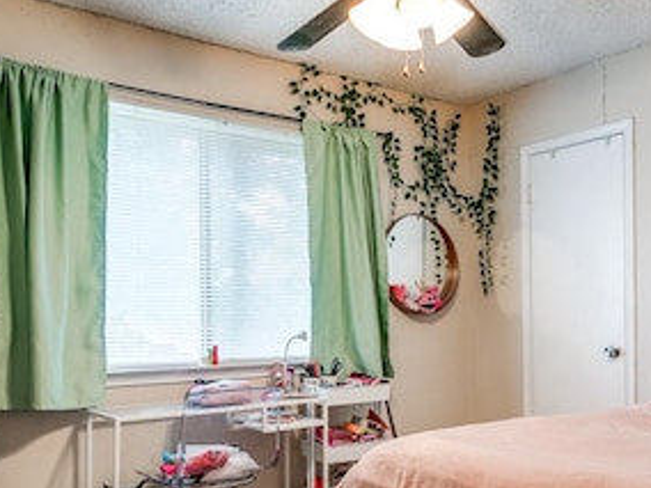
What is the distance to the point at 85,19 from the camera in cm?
323

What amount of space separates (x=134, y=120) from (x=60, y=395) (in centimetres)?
132

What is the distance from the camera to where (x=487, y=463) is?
141cm

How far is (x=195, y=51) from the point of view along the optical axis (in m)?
3.50

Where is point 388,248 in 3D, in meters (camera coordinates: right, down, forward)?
(0.38, 0.04, 4.05)

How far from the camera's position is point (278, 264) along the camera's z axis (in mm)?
3734

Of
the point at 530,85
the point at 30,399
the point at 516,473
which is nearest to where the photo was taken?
the point at 516,473

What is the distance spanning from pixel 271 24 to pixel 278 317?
1.44 m

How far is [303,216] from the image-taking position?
151 inches

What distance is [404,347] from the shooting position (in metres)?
4.03

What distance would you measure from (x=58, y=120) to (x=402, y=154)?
1.90 m

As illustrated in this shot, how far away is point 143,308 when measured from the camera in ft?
10.9

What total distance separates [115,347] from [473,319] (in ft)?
7.18

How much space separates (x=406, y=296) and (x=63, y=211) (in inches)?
76.8

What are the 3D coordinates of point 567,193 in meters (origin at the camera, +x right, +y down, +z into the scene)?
(1.35, -0.27, 3.79)

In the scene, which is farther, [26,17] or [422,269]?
[422,269]

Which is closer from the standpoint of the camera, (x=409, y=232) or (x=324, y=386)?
(x=324, y=386)

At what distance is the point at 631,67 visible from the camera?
3485 millimetres

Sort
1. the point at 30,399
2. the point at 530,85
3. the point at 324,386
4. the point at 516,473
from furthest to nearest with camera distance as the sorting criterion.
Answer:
the point at 530,85
the point at 324,386
the point at 30,399
the point at 516,473

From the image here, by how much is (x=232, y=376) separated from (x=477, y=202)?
1888 millimetres

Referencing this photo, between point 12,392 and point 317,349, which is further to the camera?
point 317,349

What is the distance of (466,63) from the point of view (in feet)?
12.2

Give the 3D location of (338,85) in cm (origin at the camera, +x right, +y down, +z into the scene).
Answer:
(9, -85, 393)
